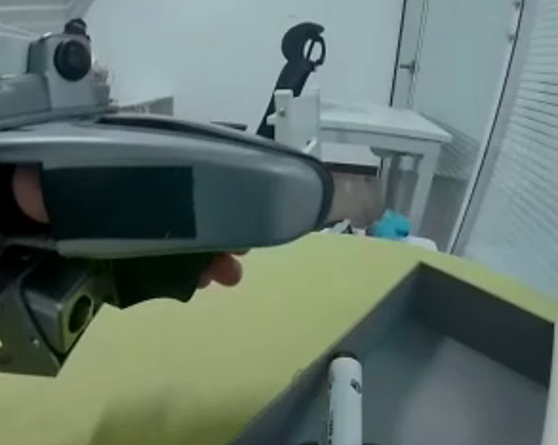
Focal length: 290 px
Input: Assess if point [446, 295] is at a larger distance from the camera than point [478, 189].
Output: No.
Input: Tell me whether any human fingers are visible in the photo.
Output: Yes, human fingers can be seen around the grey device on the left.
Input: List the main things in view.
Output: In view are a grey hand-held device with fingers around it, a yellow-green tabletop, a grey open container, a white cylindrical marker, a white table, a black object with a looped top, something bright blue, and a door.
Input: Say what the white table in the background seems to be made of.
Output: It seems to be made of wood or a similar board with a smooth white finish.
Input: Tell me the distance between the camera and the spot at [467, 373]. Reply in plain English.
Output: The range from the camera to the spot at [467, 373] is 16.4 centimetres.
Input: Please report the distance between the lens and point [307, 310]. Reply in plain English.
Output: Point [307, 310] appears at a camera distance of 25.6 centimetres.
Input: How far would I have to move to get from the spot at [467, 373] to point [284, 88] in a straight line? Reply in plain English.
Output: Point [284, 88] lies at a distance from the spot at [467, 373] of about 119.9 centimetres.
